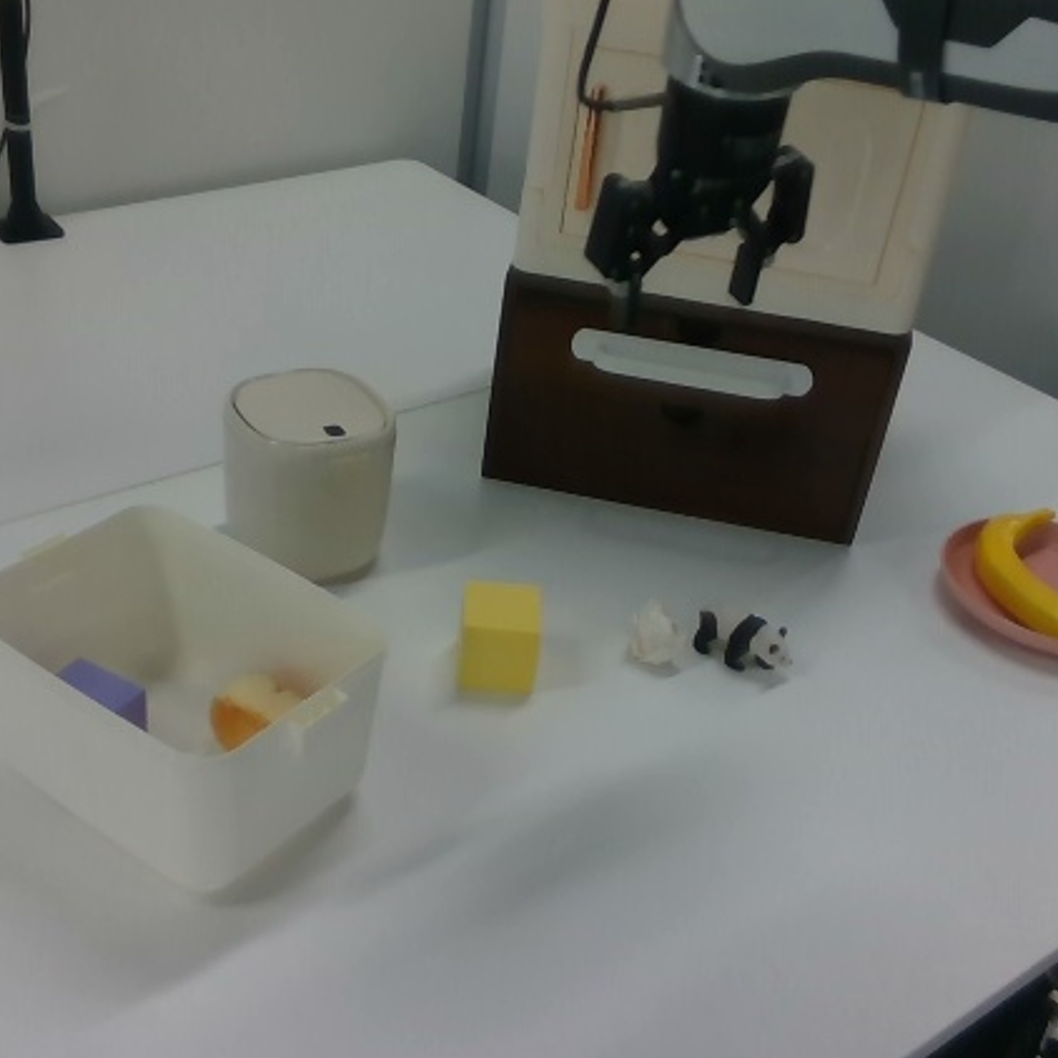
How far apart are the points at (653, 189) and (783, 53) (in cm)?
22.0
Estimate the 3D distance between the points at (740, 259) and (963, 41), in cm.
36.8
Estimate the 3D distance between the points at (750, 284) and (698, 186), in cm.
10.2
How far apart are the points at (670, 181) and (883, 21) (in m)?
0.26
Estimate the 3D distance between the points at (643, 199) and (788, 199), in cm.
11.0
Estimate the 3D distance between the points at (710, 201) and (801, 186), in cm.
6.7
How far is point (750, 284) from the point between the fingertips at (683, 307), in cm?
4.7
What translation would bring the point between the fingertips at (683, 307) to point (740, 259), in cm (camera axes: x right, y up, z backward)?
3.9, 3.2, -0.2
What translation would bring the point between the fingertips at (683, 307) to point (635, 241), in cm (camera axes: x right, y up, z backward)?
-3.8, 3.5, 4.5
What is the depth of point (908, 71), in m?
0.69
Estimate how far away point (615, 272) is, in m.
0.96
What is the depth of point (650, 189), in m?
0.94
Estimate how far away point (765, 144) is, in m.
0.92
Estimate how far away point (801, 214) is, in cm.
100.0
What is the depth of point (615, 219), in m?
0.94
